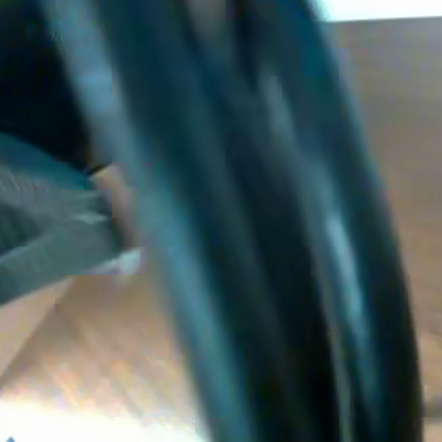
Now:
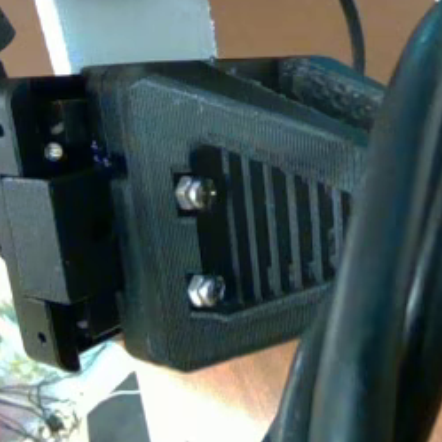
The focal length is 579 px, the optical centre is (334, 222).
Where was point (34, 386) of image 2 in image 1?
out of view
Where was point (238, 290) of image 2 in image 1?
moved
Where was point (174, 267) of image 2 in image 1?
moved
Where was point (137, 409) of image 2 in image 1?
out of view
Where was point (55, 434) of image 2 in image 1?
out of view
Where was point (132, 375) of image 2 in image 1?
out of view
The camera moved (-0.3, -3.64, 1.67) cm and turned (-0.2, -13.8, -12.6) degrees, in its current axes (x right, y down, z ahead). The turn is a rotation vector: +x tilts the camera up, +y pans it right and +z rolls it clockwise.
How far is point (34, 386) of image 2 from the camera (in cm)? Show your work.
Same point in image 1: out of view, so can't triangulate
Depth by eye: about 258.3 cm
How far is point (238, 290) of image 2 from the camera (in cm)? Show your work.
Same point in image 1: it moved, so can't triangulate
Depth by eye: about 12.3 cm
